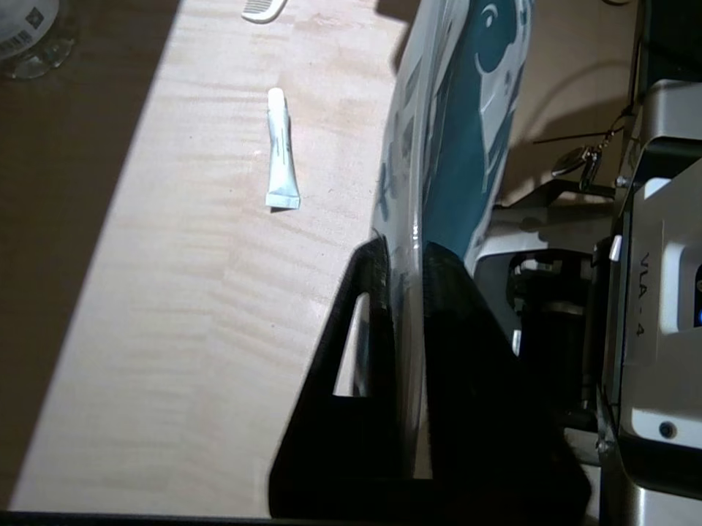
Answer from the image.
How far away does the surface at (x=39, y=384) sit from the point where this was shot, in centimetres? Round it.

About 26 cm

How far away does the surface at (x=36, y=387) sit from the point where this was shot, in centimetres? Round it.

About 26 cm

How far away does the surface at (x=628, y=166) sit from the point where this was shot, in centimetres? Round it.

About 40 cm

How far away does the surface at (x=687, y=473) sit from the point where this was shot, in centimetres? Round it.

About 31 cm

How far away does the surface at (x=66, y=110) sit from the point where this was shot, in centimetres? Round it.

About 30 cm

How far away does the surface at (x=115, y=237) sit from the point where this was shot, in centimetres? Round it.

About 28 cm

